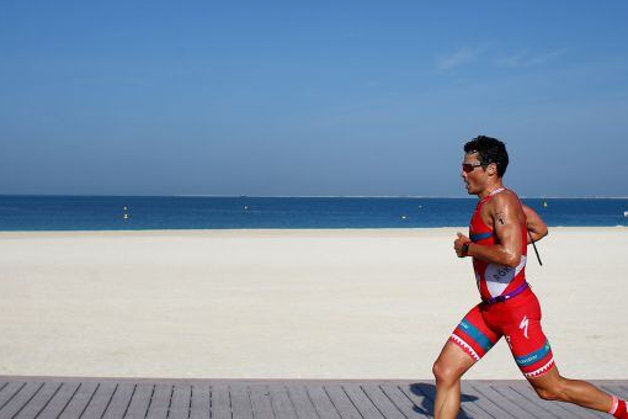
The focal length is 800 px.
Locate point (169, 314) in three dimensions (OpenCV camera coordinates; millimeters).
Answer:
(-2488, 1809, 13888)

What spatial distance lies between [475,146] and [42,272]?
18.2 metres

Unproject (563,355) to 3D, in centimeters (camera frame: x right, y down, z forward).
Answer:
(327, 191, 1063)

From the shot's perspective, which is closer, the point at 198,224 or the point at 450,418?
the point at 450,418

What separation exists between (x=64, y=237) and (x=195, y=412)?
1379 inches

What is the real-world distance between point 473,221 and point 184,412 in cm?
281

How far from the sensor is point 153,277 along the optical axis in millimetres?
19938

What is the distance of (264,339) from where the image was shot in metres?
11.5

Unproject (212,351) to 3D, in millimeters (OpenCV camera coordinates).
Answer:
(-1329, 1859, 10580)

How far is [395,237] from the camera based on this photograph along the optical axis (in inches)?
1590

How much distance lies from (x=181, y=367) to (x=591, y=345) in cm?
573

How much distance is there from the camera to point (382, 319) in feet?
44.1

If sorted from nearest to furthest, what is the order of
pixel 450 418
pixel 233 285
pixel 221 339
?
pixel 450 418 < pixel 221 339 < pixel 233 285

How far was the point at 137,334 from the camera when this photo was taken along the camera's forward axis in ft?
39.1

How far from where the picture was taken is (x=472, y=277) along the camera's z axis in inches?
810

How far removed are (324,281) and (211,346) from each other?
839 cm

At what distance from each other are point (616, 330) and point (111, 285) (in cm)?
1089

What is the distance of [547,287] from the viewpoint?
1825 centimetres

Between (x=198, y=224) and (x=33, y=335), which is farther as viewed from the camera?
(x=198, y=224)

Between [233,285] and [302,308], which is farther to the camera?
[233,285]

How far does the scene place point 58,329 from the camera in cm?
1229

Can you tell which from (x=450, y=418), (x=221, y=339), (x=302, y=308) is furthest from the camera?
(x=302, y=308)

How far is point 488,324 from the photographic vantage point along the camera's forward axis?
4587mm
